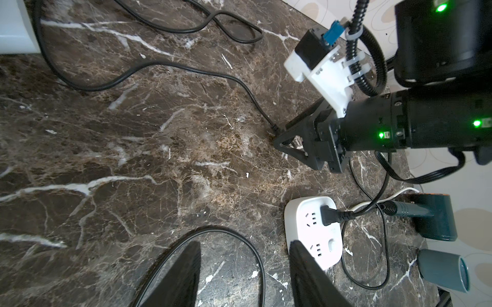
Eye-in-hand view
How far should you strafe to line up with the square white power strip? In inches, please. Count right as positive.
4.6
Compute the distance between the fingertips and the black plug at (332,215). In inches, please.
8.7
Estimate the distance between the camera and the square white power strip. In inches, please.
10.2
